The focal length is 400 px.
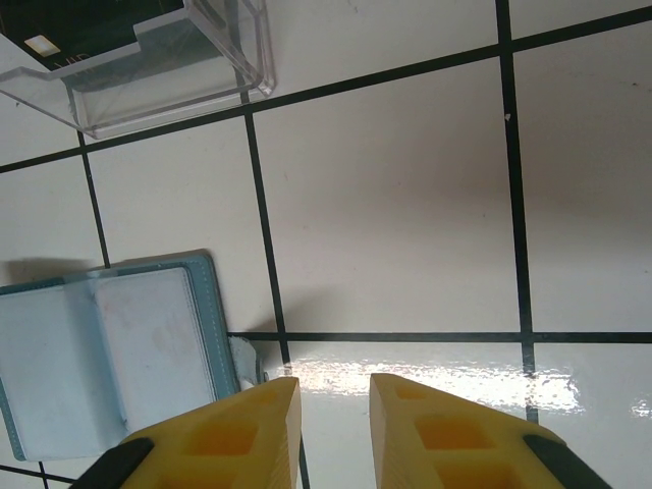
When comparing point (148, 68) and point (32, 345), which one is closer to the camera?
point (148, 68)

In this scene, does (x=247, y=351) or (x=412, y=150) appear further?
(x=247, y=351)

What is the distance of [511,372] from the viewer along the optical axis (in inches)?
5.85

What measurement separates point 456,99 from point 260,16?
84mm

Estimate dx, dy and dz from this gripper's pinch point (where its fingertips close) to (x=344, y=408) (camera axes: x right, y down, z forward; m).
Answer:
(0.006, 0.036, 0.084)

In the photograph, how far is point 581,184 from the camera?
130 millimetres

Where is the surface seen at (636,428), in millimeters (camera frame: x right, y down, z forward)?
(107, 62, 137)

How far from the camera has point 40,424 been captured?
223mm

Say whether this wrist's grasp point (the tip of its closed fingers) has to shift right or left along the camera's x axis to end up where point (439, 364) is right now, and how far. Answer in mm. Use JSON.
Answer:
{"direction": "right", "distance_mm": 43}

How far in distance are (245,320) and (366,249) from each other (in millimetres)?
69

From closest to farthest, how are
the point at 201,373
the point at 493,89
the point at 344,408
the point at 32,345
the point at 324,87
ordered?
1. the point at 493,89
2. the point at 324,87
3. the point at 344,408
4. the point at 201,373
5. the point at 32,345

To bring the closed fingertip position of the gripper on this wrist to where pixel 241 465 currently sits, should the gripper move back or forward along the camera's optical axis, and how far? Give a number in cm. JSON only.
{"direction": "back", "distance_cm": 3.7}

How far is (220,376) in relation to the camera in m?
0.194

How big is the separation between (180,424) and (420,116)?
0.124m

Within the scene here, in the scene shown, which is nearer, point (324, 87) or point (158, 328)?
point (324, 87)

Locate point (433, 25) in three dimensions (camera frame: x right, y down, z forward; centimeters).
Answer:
(3.7, -7.7, 13.8)

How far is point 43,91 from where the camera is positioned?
16.3 cm

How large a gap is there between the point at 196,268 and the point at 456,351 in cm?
12.1

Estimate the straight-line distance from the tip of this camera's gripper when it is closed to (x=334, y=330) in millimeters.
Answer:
79

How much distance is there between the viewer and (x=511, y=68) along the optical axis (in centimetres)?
13.2

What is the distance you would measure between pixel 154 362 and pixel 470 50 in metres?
0.196

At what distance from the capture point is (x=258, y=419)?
0.229ft

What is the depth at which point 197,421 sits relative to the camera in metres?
0.070

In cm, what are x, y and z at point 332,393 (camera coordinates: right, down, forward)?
(0.3, 6.4, 17.8)

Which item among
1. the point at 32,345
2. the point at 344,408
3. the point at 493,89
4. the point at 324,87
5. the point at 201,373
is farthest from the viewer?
the point at 32,345

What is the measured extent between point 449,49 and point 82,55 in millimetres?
147

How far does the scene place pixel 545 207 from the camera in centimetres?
13.5
